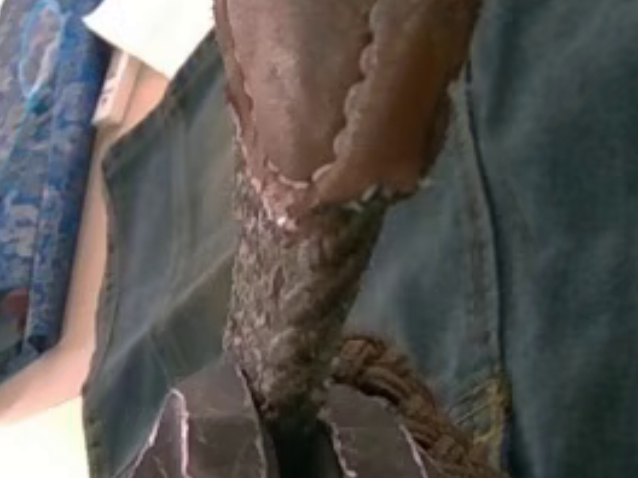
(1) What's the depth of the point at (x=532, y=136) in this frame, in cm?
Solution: The point at (x=532, y=136) sits about 26.1 centimetres away.
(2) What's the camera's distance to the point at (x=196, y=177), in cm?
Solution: Close to 45.6 centimetres.
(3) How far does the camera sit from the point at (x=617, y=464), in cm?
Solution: Roughly 20.6 centimetres from the viewpoint.
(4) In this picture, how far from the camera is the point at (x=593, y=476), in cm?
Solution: It's about 21.0 centimetres away.
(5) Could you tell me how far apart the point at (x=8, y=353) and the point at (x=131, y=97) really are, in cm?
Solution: Estimated: 18.2 centimetres.
